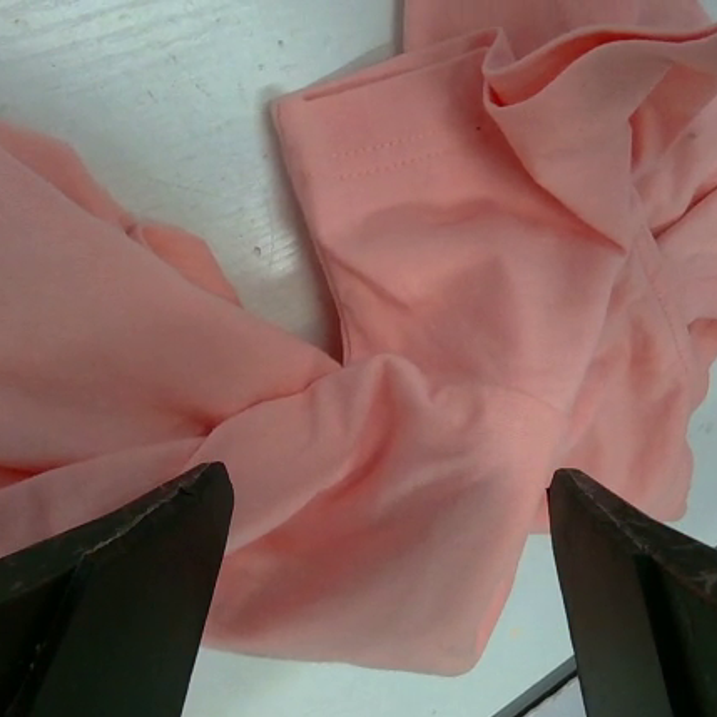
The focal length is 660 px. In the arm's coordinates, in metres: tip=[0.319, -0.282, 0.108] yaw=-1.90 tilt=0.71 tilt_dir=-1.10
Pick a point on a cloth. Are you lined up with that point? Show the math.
Cloth: at (532, 193)
Spot straight below the gripper: (336, 437)
Gap right in the picture ≈ 0.086 m
Gap up in the picture ≈ 0.055 m
Picture right, in the arm's axes = (cos(yaw), sin(yaw)) = (cos(-1.90), sin(-1.90)) = (-0.323, -0.946)
Picture up, in the arm's axes = (-sin(yaw), cos(yaw)) = (0.946, -0.323)
Move = gap right × picture right + gap up × picture up = 0.086 × (-0.323, -0.946) + 0.055 × (0.946, -0.323) = (0.024, -0.099) m
Goal = tip + move = (0.319, -0.282) + (0.024, -0.099) = (0.343, -0.381) m
Length of the move = √(0.024² + (-0.099)²) = 0.102 m
Lined up (within 0.02 m)? 0.102 ≥ 0.02, so no
